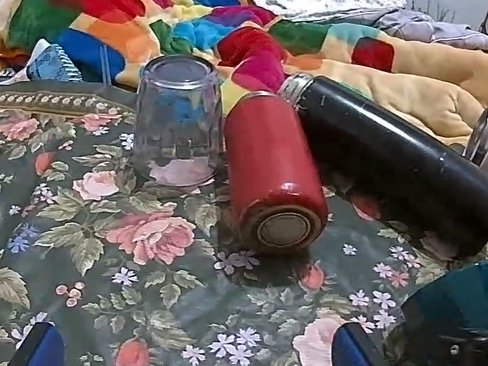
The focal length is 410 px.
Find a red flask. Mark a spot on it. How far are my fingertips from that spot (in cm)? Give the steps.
Where the fingertips would meet: at (197, 328), depth ~ 13.1 cm
Red flask: at (272, 178), depth ~ 23.7 cm
Ahead = object depth - fingertip depth = 23.7 - 13.1 = 10.6 cm
Right of the fingertips ~ 4.4 cm
Down from the fingertips ~ -6.0 cm
Distance = sqrt(ahead**2 + right**2 + down**2) = sqrt(10.6**2 + 4.4**2 + (-6.0)**2) = 13.0 cm
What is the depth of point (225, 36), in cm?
70.7
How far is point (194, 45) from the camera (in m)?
0.73
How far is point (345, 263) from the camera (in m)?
0.27
